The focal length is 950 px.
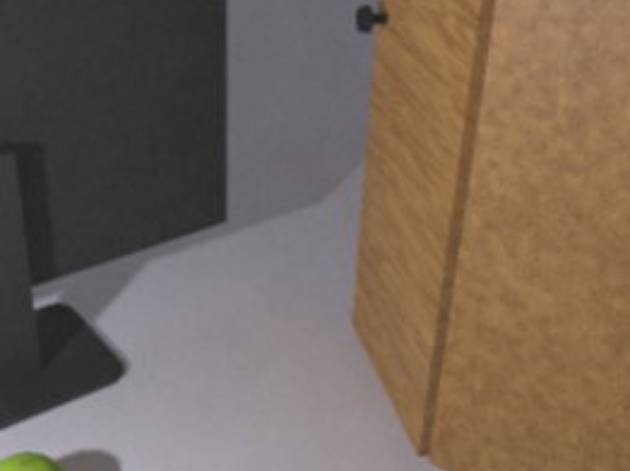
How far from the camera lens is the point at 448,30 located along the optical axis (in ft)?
2.59

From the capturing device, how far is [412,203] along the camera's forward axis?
0.91 meters

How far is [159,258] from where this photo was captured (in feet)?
4.13

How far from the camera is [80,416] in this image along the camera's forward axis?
990 mm
